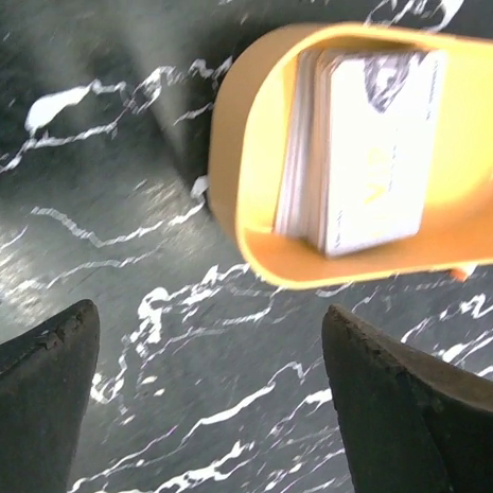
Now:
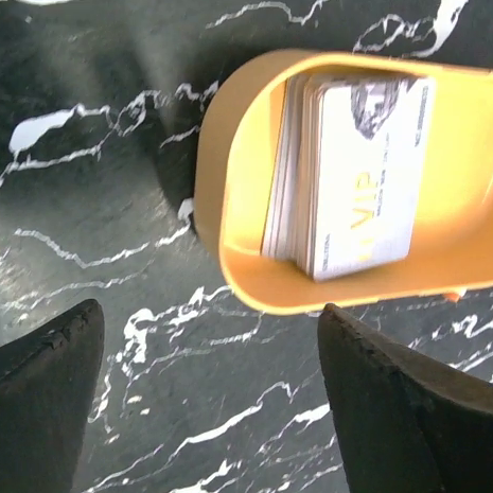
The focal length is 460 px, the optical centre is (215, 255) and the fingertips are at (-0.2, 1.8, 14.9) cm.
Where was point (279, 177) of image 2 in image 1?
[291, 153]
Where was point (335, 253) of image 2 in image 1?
[348, 229]
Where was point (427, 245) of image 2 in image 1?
[437, 221]
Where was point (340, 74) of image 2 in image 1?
[353, 48]
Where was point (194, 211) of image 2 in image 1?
[208, 188]
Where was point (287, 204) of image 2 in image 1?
[300, 180]
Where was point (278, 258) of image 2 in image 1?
[290, 235]
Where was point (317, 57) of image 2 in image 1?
[330, 29]
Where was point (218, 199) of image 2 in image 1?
[234, 176]
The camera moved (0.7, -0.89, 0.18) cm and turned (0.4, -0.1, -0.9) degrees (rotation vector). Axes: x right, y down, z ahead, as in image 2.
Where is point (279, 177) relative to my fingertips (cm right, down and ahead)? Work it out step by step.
In image 1: (291, 153)
Lens distortion: small
Without the rotation = (291, 153) rotated by (-0.4, 0.1, 0.9) degrees = (293, 158)
Parallax in y = 158 − 177 = -19 px
Pixels from centre = 158 − 255 = -97 px
Depth = (focal length × move down − pixels from centre × move ahead) ÷ parallax = (460 × (-0.89) − (-97) × 0.18) ÷ (-19) = (-409.4 − (-17.46)) ÷ (-19) = -391.94 ÷ (-19) = 20.6 cm
Right of the camera = (x − centre x) × depth ÷ focal length = (279 − 215) × 20.6 ÷ 460 = 2.9 cm
Down from the camera = (y − centre y) × depth ÷ focal length = (177 − 255) × 20.6 ÷ 460 = -3.5 cm
From the fingertips = (right, down, depth) − fingertips = (2.9, -3.5, 20.6) − (-0.2, 1.8, 14.9) = (3.1, -5.3, 5.7) cm
Would closing now pinch that exact spot? no
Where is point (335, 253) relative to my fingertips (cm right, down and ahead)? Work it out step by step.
In image 1: (348, 229)
Lens distortion: small
Without the rotation = (348, 229) rotated by (-0.4, 0.1, 0.9) degrees = (349, 234)
Parallax in y = 234 − 253 = -19 px
Pixels from centre = 234 − 255 = -21 px
Depth = (focal length × move down − pixels from centre × move ahead) ÷ parallax = (460 × (-0.89) − (-21) × 0.18) ÷ (-19) = (-409.4 − (-3.78)) ÷ (-19) = -405.62 ÷ (-19) = 21.3 cm
Right of the camera = (x − centre x) × depth ÷ focal length = (335 − 215) × 21.3 ÷ 460 = 5.6 cm
Down from the camera = (y − centre y) × depth ÷ focal length = (253 − 255) × 21.3 ÷ 460 = -0.1 cm
From the fingertips = (right, down, depth) − fingertips = (5.6, -0.1, 21.3) − (-0.2, 1.8, 14.9) = (5.8, -1.9, 6.4) cm
Would closing now pinch that exact spot? no
